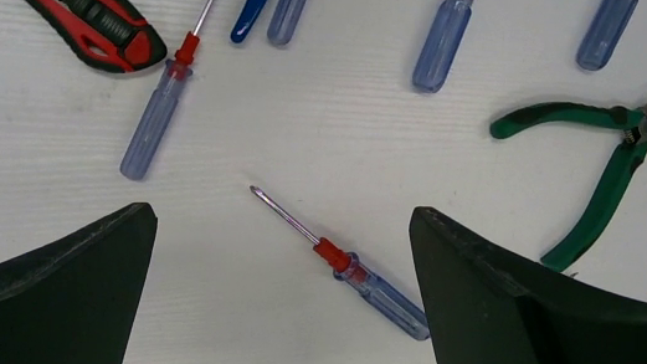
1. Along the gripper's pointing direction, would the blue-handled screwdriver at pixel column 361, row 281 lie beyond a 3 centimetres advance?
Yes.
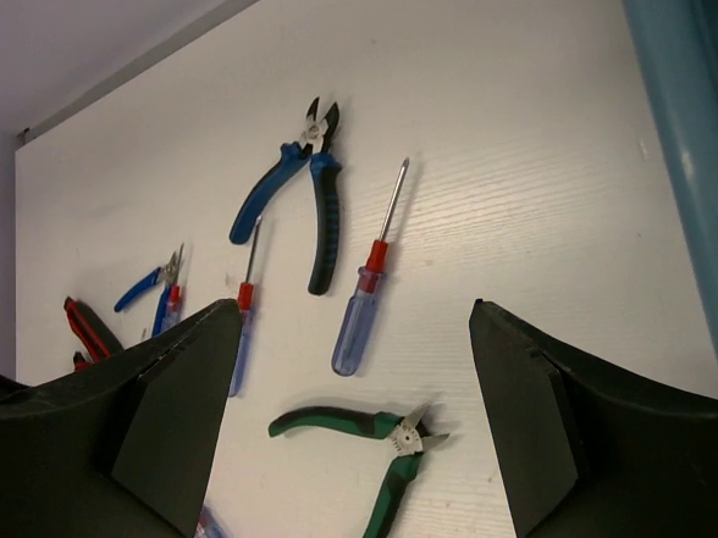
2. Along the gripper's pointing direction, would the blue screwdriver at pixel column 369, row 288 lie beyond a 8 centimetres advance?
Yes.
